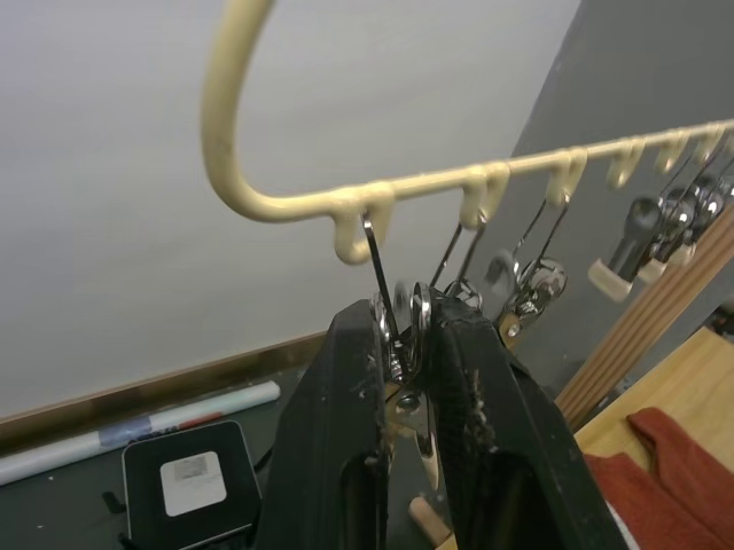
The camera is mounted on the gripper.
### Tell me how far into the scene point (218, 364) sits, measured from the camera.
Approximately 100.3cm

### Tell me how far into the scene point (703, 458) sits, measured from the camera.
Approximately 39.0cm

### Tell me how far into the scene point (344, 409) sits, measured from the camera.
Approximately 6.5cm

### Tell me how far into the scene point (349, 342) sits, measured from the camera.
Approximately 8.0cm

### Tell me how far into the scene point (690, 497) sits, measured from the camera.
Approximately 36.0cm

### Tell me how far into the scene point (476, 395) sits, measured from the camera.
Approximately 6.7cm

